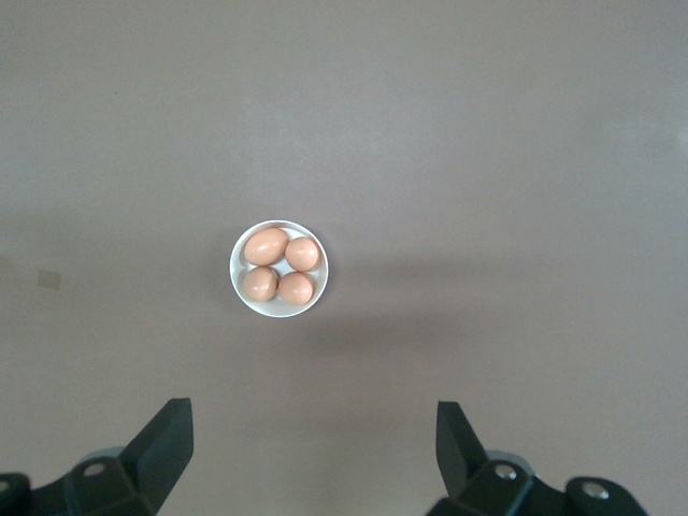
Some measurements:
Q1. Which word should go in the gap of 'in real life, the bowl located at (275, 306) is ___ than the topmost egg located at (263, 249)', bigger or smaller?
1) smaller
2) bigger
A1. 2

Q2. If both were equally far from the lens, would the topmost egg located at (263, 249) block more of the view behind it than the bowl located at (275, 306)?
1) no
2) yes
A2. 1

